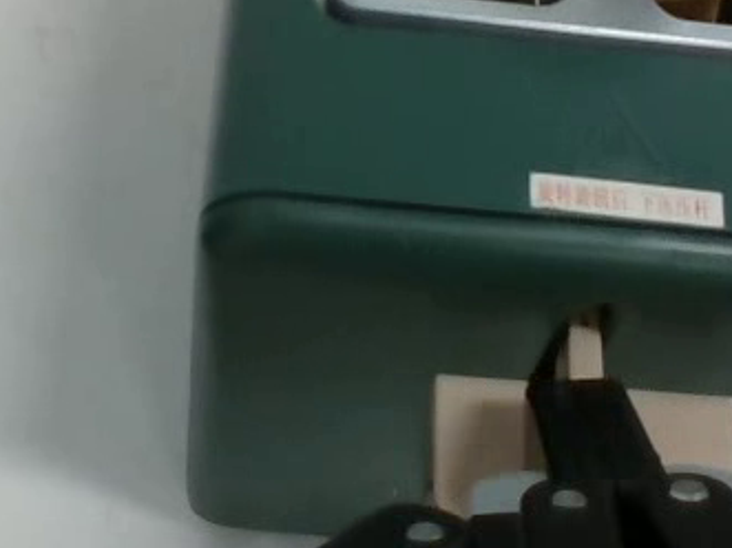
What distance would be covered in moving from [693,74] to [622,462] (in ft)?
0.26

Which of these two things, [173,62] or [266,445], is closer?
[266,445]

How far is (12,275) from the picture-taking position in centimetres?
36.0

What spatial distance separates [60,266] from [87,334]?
0.86 inches

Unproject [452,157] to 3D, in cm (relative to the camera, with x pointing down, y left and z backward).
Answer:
(-1.8, -1.3, -20.5)

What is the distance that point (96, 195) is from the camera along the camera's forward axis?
0.37 metres

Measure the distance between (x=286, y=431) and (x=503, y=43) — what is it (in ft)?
0.30

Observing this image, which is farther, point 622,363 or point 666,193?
point 622,363

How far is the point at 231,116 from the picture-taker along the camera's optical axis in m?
0.21

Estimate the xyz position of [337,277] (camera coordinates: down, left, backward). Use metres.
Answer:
(0.001, 0.004, -0.205)

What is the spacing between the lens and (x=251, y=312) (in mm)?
216

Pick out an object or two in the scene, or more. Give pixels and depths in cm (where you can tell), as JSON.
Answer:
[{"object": "lever", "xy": [693, 434]}, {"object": "toaster", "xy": [381, 328], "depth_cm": 21.9}]

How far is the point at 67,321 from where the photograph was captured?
35.5cm

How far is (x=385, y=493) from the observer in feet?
0.97

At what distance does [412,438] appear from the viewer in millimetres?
264

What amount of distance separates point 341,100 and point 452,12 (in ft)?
0.08

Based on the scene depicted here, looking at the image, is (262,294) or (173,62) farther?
(173,62)

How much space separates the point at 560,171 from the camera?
0.675 feet
